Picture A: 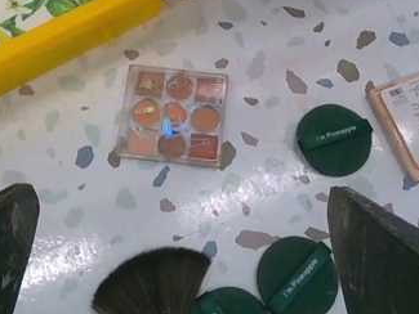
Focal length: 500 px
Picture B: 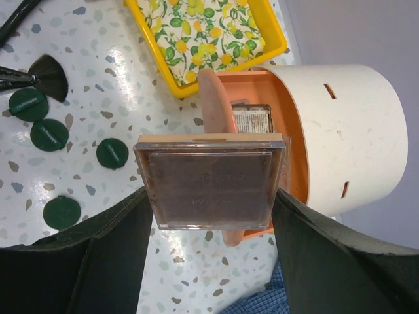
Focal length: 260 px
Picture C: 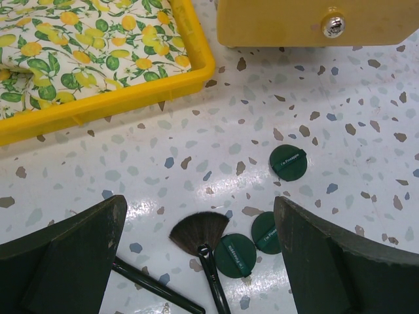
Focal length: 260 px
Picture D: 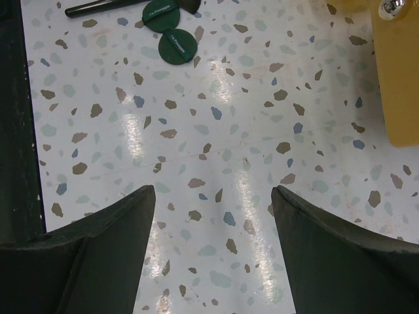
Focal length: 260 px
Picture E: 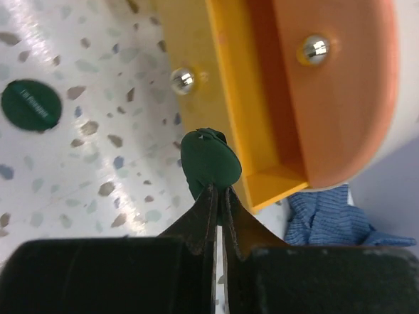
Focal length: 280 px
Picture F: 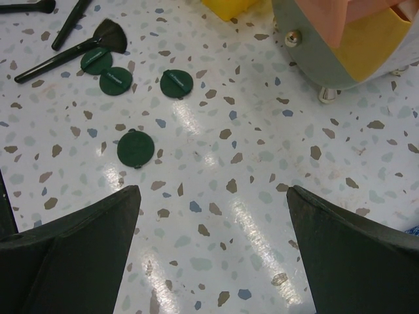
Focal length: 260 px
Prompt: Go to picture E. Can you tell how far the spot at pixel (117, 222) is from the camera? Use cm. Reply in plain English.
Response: The camera is separated from the spot at pixel (117, 222) by 33.3cm.

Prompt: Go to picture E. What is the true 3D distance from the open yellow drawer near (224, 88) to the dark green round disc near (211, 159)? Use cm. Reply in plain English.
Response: Measured in 3D, the distance from the open yellow drawer near (224, 88) to the dark green round disc near (211, 159) is 7.4cm.

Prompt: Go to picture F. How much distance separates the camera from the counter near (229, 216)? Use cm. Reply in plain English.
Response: The z-distance from the camera to the counter near (229, 216) is 33.7cm.

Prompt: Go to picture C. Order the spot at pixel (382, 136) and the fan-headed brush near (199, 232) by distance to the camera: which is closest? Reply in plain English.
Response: Comparing the spot at pixel (382, 136) and the fan-headed brush near (199, 232), the smaller distance from the camera belongs to the fan-headed brush near (199, 232).

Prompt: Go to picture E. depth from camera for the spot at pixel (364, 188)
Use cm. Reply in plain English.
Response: The spot at pixel (364, 188) has a depth from the camera of 55.2cm.

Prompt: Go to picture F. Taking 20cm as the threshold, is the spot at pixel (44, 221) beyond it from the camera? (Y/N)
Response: Y

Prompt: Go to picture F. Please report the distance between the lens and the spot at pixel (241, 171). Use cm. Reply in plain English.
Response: The camera is separated from the spot at pixel (241, 171) by 35.6cm.

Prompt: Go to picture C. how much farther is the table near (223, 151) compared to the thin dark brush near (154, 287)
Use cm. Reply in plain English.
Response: Relative to the camera, the table near (223, 151) is deeper than the thin dark brush near (154, 287) by 6.3cm.

